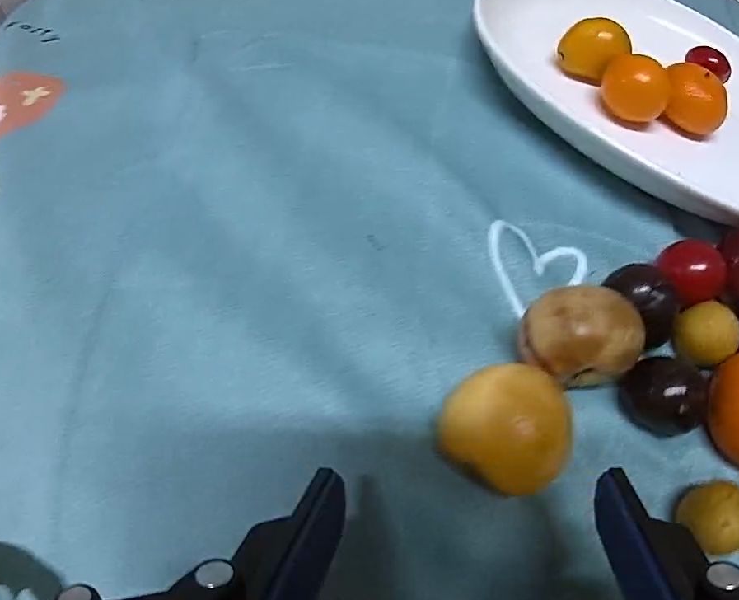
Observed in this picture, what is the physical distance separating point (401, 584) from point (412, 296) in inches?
3.76

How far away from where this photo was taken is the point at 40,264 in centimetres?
17.7

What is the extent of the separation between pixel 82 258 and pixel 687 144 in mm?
300

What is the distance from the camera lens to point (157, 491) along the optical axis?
0.451 ft

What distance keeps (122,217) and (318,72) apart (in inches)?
4.74

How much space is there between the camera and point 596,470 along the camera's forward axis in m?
0.14

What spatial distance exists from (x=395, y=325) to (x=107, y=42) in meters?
0.27

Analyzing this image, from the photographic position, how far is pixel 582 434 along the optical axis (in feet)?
0.49

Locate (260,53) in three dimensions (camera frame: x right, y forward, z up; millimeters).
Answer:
(-64, 249, 133)

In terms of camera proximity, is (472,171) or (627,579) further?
(472,171)

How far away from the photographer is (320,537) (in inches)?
3.69

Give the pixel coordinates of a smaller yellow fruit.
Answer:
(714, 517)

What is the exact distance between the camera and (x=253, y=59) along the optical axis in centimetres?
24.6

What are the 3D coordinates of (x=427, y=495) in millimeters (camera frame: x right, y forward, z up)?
(16, 140, -57)

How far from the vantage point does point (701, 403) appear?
0.14 metres

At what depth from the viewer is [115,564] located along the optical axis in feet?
0.41

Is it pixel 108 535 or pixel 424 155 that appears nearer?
pixel 108 535

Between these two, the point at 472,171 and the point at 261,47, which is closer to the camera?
the point at 472,171
